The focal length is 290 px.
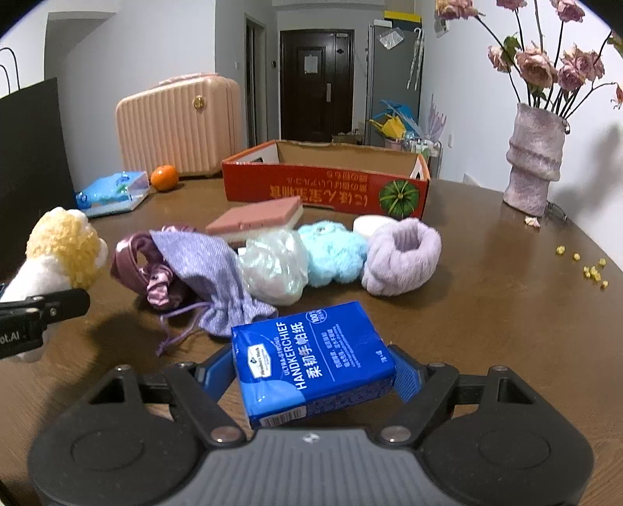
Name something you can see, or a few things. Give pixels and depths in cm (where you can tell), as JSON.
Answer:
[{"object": "open red cardboard box", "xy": [323, 187], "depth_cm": 41.4}, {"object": "purple drawstring pouch", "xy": [210, 269], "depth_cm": 22.1}, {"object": "clear plastic bag", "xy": [273, 269]}, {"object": "tissue box", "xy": [113, 193], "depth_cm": 43.7}, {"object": "pink sponge", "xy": [257, 218], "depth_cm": 30.8}, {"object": "blue fluffy ball", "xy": [335, 253], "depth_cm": 27.5}]

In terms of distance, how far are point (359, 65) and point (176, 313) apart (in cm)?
488.8

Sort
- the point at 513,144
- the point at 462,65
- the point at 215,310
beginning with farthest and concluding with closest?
1. the point at 462,65
2. the point at 513,144
3. the point at 215,310

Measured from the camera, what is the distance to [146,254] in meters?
0.232

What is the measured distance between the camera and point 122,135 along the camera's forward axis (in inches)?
21.05

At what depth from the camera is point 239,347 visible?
127mm

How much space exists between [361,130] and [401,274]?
4.586m

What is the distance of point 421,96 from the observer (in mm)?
2338

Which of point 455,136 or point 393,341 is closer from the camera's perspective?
point 393,341

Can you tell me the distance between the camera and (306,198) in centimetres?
43.4

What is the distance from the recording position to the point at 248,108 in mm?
3209

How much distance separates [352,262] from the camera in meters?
0.272

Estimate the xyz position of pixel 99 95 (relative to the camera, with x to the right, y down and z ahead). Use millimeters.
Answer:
(-2557, -2226, 2204)

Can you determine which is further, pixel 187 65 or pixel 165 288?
pixel 187 65

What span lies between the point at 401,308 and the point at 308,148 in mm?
475

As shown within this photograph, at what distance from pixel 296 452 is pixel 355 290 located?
0.768ft

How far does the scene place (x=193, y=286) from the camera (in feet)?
0.757

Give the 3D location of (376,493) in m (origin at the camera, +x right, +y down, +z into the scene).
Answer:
(0.011, 0.037, 0.039)
